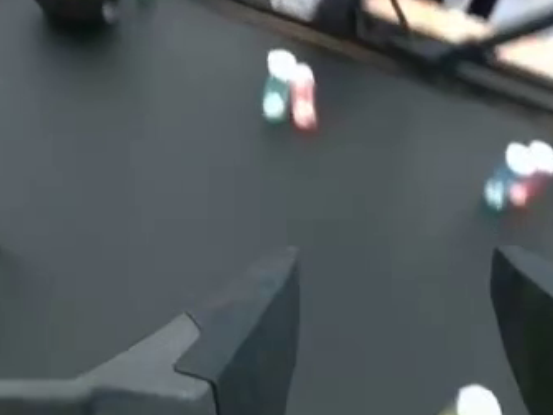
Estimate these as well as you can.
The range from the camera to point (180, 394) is 5.5 centimetres.
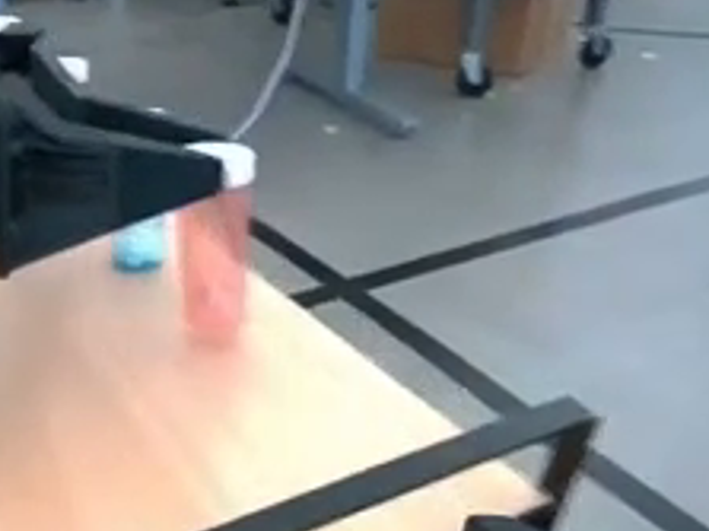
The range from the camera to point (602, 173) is 315.7 centimetres.
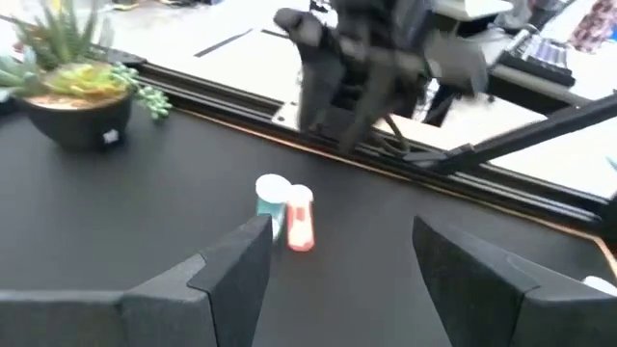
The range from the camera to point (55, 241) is 25.0 centimetres.
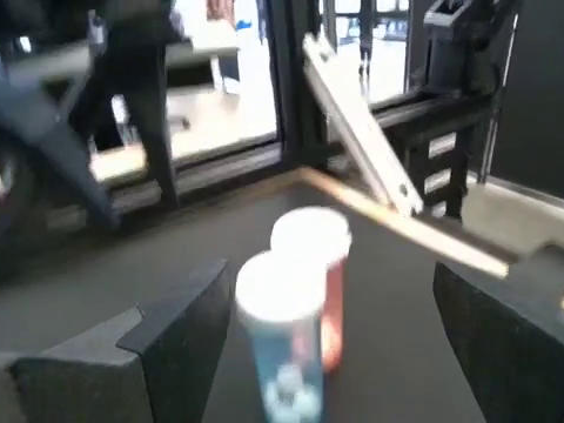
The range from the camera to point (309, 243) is 13.1 centimetres.
